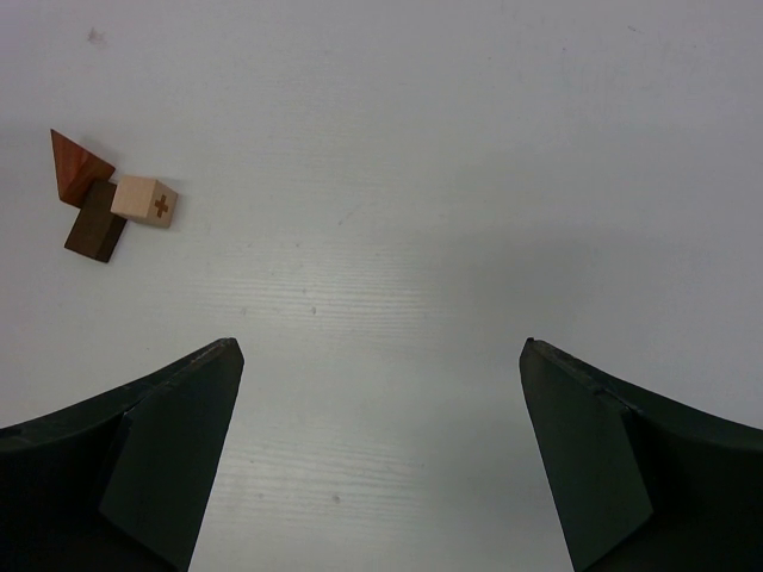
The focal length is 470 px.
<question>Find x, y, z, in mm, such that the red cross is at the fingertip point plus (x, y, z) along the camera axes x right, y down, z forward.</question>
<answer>[-161, -79, 197]</answer>
